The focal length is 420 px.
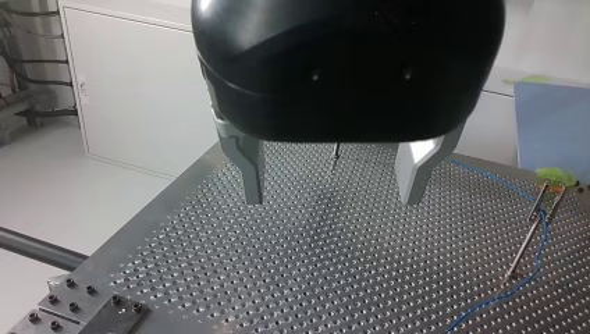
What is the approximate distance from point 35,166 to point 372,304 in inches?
75.06

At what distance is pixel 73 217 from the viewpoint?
5.543 ft

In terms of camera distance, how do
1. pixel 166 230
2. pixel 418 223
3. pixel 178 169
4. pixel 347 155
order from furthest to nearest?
pixel 178 169
pixel 347 155
pixel 418 223
pixel 166 230

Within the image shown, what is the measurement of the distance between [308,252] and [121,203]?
4.474 feet

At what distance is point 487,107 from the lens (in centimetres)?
137.0

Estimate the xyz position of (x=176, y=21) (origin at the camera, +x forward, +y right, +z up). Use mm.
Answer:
(1578, -460, 591)

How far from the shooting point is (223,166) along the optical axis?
83.8 centimetres

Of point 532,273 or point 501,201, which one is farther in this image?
point 501,201

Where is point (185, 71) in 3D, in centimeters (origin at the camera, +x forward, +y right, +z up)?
(163.8, -44.1, 42.0)

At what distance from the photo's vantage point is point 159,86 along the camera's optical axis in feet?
5.612

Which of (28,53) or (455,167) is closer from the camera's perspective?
(455,167)

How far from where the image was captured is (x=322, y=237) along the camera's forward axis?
2.262ft

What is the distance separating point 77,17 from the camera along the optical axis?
165.9 centimetres

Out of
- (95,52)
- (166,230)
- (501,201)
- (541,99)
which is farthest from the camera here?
(95,52)

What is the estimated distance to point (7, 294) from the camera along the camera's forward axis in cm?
141.6

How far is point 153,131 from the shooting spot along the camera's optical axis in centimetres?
183.7

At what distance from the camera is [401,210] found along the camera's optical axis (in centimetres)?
78.1

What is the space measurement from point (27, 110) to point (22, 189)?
21.80 inches

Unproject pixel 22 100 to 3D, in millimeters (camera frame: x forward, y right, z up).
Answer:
(2082, -1360, 391)

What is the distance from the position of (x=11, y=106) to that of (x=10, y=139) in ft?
0.578

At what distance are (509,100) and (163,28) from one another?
1.231 metres

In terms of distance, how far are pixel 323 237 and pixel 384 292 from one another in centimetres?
13.8

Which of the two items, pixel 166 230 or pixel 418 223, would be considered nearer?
pixel 166 230
